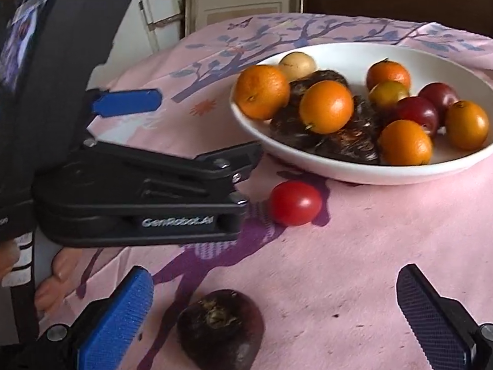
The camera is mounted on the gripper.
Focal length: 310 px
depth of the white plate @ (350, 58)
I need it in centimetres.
35 cm

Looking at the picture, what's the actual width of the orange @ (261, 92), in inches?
2 in

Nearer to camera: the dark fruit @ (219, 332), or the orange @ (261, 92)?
the dark fruit

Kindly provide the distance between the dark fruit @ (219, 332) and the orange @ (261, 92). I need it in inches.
7 in

